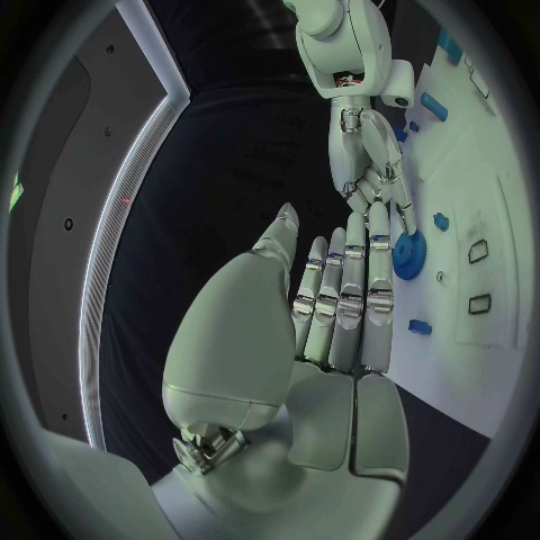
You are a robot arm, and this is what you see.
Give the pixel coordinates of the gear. 408,257
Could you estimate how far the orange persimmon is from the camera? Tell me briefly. No orange persimmon in view, so I can't say.
